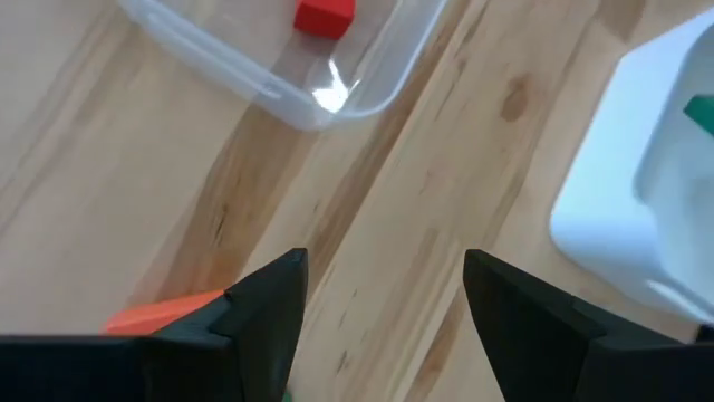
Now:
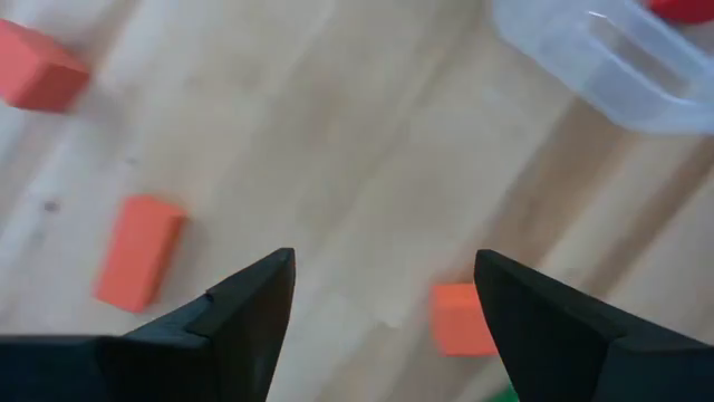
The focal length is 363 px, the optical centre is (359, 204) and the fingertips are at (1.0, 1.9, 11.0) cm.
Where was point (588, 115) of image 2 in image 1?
[266, 123]
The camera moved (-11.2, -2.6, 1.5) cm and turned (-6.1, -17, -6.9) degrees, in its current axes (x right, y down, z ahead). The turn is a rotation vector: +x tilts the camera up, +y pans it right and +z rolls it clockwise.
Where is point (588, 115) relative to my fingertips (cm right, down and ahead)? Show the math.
In image 1: (266, 123)
Lens distortion: small
Without the rotation = (266, 123) rotated by (6.1, 17, 6.9) degrees = (387, 80)
Shift in x = 387 - 588 = -201 px
Pixels from centre = 387 - 359 = 28 px
Depth = (focal length * move right - pixels from centre * move ahead) / shift = (363 * (-11.2) - 28 * 1.5) / (-201) = (-4065.6 - 42) / (-201) = -4107.6 / (-201) = 20.4 cm
Right of the camera: about 13.0 cm
Down from the camera: about -5.1 cm
Offset = (right, down, depth) - fingertips = (13.0, -5.1, 20.4) - (1.0, 1.9, 11.0) = (12.0, -7.0, 9.4) cm
Would closing now pinch that exact spot? no
